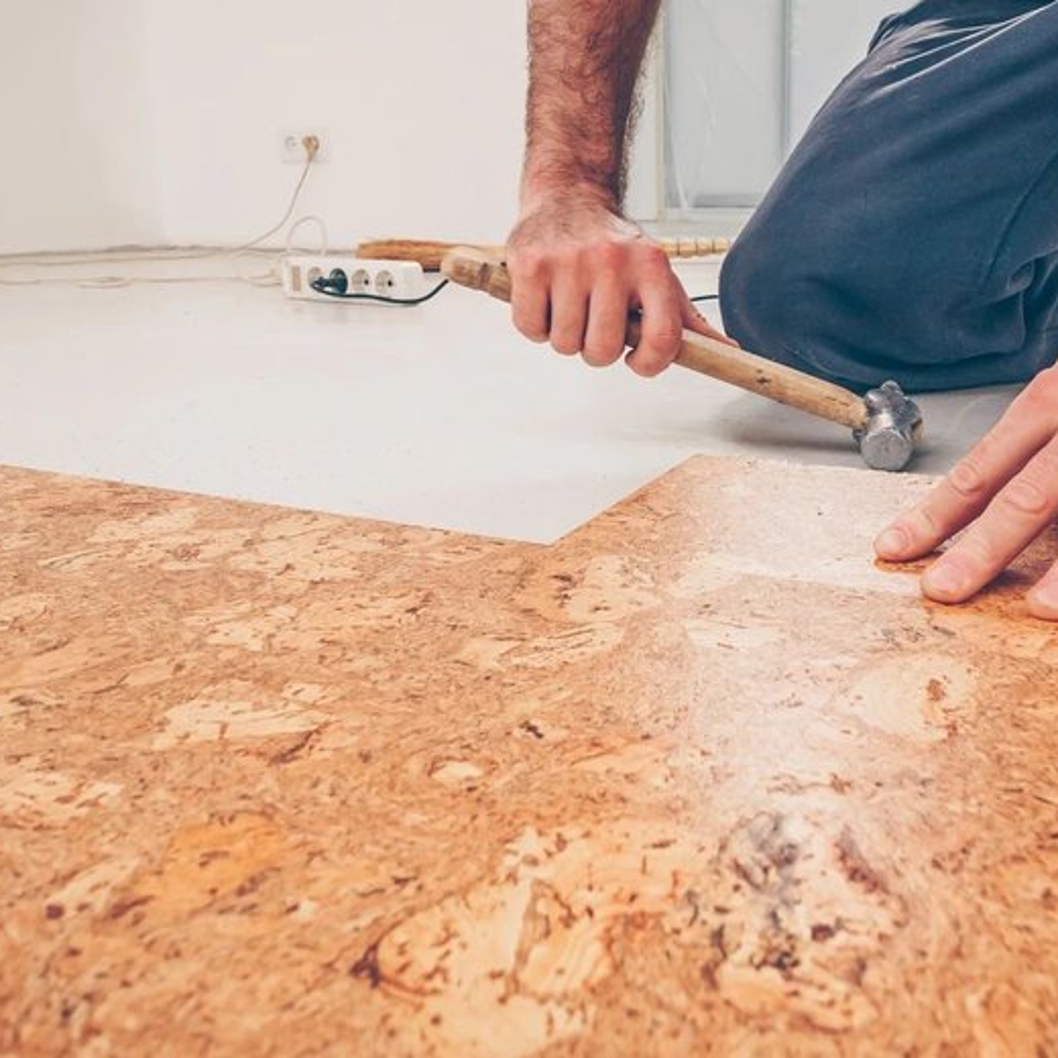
the hammer camera range - 27.3 in
less depth (point (1012, 57) vs point (450, 859)) - Point (450, 859)
distance camera to point (957, 322) - 33.5 in
